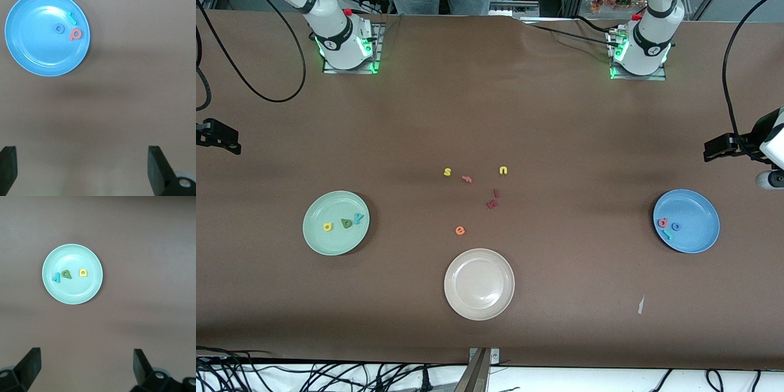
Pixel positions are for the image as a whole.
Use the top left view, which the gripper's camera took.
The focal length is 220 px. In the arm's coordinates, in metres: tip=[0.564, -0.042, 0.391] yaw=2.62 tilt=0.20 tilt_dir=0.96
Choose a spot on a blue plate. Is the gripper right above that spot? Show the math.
Blue plate: at (35, 43)
Going straight down, the gripper lands at: (95, 45)
Error right in the picture ≈ -0.146 m
Error up in the picture ≈ 0.009 m
Picture right, in the arm's axes = (cos(yaw), sin(yaw)) = (cos(2.62), sin(2.62)) = (-0.867, 0.498)
Picture up, in the arm's axes = (-sin(yaw), cos(yaw)) = (-0.498, -0.867)
Move = error right · picture right + error up · picture up = -0.146 · (-0.867, 0.498) + 0.009 · (-0.498, -0.867) = (0.122, -0.081) m
Target = tip + move = (0.564, -0.042) + (0.122, -0.081) = (0.686, -0.123) m
Length of the move = √(0.122² + (-0.081)²) = 0.146 m
Lined up (within 0.02 m)? 0.146 ≥ 0.02, so no
